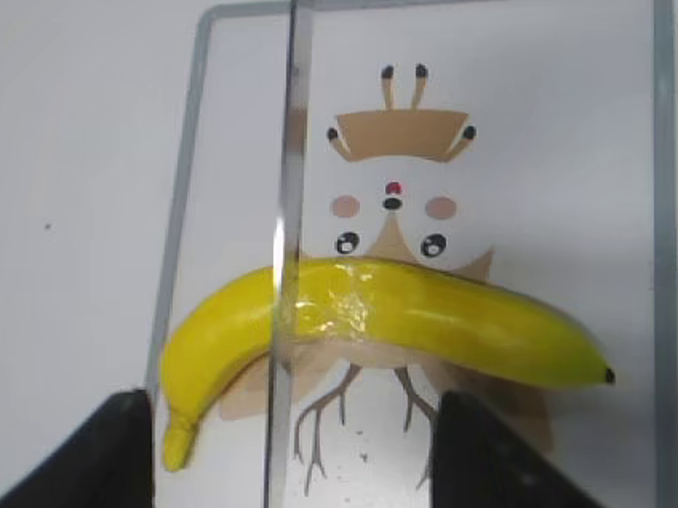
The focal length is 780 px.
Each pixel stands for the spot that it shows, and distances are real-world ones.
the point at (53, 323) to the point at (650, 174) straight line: 11.0 inches.
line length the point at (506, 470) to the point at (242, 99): 11.9 inches.
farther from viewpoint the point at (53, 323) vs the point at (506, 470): The point at (53, 323).
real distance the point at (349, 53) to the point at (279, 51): 1.4 inches.
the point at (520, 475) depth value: 3.7 inches.
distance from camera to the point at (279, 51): 14.8 inches.
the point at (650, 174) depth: 12.9 inches.
